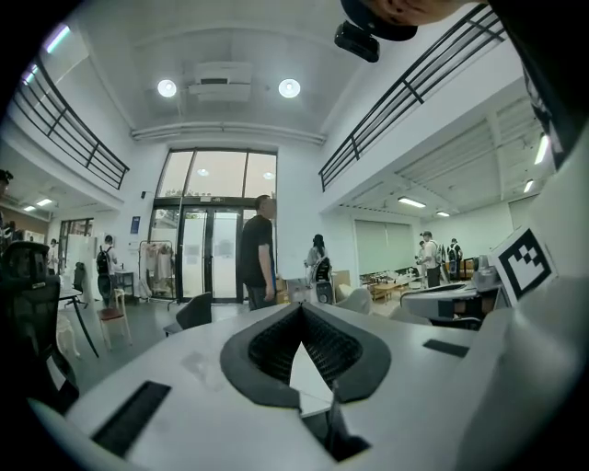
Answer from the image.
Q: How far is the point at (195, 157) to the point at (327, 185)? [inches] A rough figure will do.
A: I get 154 inches.
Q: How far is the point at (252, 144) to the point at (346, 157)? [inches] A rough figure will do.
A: I get 107 inches.
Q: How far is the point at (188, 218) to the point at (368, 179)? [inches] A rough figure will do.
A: I get 158 inches.
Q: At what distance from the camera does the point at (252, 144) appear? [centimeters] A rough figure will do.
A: That's 359 centimeters.
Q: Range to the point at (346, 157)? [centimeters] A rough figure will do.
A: Roughly 276 centimeters from the viewpoint.
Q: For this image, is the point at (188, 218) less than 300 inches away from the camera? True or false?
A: True
